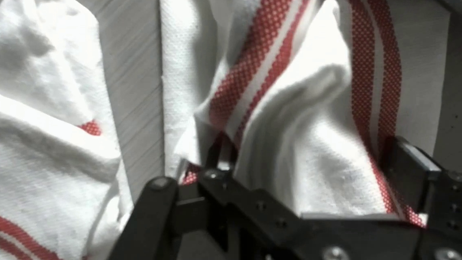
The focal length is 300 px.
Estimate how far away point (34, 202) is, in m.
0.172
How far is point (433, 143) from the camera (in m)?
0.174
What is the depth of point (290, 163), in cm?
14.9
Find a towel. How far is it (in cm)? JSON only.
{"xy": [305, 47], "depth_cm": 12.9}
